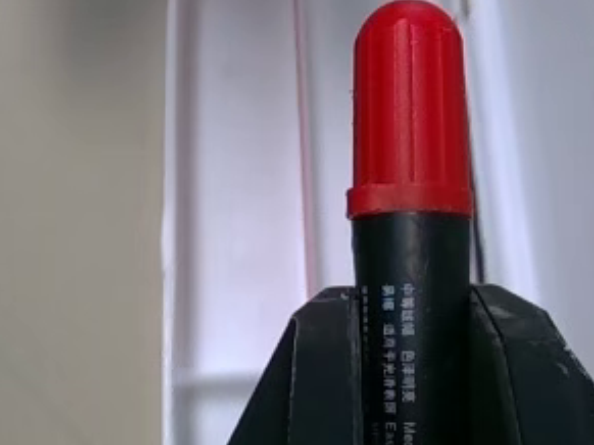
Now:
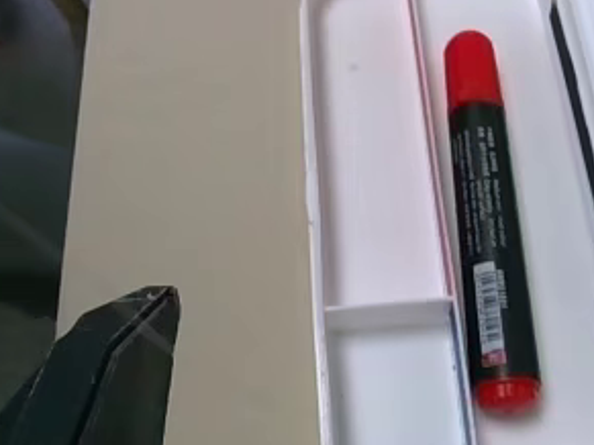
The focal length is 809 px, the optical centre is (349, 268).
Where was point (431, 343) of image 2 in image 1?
hidden
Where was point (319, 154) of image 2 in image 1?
[180, 177]
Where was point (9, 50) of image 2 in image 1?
out of view
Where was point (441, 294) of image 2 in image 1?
hidden
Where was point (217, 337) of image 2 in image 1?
[52, 393]
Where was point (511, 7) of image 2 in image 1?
hidden
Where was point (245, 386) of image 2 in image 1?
out of view
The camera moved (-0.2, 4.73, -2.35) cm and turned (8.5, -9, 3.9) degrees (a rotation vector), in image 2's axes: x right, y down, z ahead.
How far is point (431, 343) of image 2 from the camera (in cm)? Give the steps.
Match in image 1: hidden, so can't triangulate
Estimated depth ≈ 22.6 cm
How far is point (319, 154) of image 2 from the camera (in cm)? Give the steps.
Match in image 1: (180, 177)
Lens distortion: small
Corrected for the turn = (180, 177) rotated by (-8.5, 9, -3.9) degrees = (308, 305)
Disparity in y = 305 - 154 = 151 px
Pixels from centre = 305 - 268 = 37 px
Depth = (focal length * move down - pixels from centre * move ahead) / disparity = (809 * 4.73 - 37 * (-2.35)) / 151 = (3826.57 - (-86.95)) / 151 = 3913.52 / 151 = 25.9 cm
